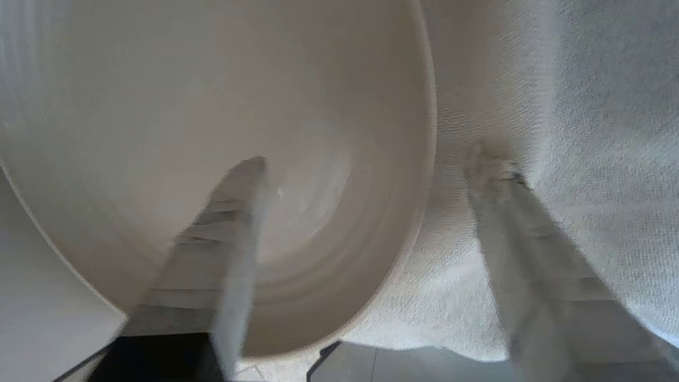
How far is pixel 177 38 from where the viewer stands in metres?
0.159

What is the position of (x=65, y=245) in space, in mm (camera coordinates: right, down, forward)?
(-118, 23, 184)

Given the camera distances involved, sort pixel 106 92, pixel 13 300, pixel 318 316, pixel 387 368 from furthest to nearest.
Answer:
pixel 387 368 > pixel 13 300 > pixel 106 92 > pixel 318 316

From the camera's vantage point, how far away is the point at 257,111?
0.514 feet

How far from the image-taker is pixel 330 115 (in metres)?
0.142

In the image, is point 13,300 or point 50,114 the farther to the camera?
point 13,300

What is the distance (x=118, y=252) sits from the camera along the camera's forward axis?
0.611 feet

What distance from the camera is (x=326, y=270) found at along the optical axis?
0.153m

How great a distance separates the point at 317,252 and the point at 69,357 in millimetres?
181

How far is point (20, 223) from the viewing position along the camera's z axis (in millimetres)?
227

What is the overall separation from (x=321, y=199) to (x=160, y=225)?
78 mm

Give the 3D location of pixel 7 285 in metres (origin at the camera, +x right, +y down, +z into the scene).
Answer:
(-0.171, 0.049, 0.219)

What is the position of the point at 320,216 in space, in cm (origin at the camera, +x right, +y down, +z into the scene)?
(-0.7, 0.9, 15.6)

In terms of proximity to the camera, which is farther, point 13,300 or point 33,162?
point 13,300

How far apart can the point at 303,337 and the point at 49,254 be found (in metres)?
0.174

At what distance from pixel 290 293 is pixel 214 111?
0.074 m

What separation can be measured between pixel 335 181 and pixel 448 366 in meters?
0.346

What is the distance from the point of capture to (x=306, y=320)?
15.1 cm

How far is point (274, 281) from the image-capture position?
164 mm

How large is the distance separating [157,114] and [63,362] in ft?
0.534

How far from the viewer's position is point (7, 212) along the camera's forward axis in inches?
8.73

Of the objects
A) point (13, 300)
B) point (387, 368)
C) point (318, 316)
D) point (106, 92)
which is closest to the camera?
point (318, 316)

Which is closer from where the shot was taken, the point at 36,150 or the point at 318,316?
the point at 318,316
